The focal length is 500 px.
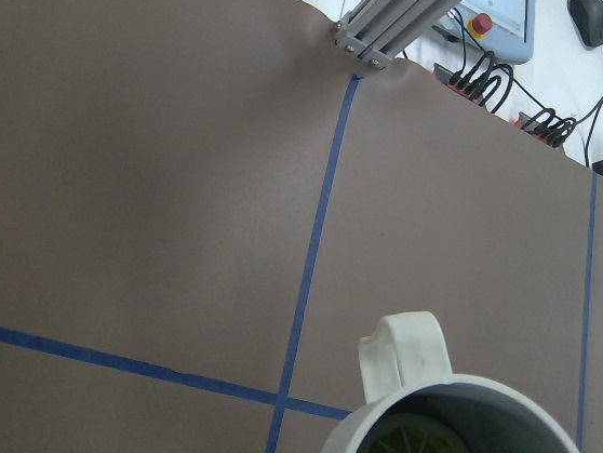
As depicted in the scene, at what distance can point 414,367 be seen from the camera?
0.20 metres

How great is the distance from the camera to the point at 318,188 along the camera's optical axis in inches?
19.98

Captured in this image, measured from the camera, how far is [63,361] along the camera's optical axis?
0.38 meters

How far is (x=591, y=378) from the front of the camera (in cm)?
62.7

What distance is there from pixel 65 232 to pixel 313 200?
227mm

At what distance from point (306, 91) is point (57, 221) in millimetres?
272

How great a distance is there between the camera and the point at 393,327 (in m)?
0.21

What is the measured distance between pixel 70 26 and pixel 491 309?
51.4 cm

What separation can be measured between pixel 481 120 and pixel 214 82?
0.34 m

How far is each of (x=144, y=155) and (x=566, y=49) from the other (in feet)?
2.75

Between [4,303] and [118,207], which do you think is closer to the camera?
[4,303]

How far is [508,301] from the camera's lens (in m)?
0.59

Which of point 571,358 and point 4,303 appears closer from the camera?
point 4,303

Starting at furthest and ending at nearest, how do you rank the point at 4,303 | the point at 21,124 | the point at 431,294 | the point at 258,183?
the point at 431,294, the point at 258,183, the point at 21,124, the point at 4,303

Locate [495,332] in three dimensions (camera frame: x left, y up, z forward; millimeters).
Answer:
(-222, -121, 572)

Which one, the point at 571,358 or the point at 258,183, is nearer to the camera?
the point at 258,183

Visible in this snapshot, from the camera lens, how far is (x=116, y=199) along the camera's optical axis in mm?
420

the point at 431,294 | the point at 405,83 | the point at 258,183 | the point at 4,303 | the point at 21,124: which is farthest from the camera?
the point at 405,83

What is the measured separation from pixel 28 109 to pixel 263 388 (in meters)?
0.30

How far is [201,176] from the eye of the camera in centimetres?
45.6

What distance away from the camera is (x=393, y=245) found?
1.751 feet

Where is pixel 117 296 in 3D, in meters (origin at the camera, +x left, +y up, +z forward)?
(0.148, -0.056, 0.403)

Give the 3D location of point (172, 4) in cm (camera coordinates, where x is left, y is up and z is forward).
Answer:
(12.1, 20.8, 47.9)
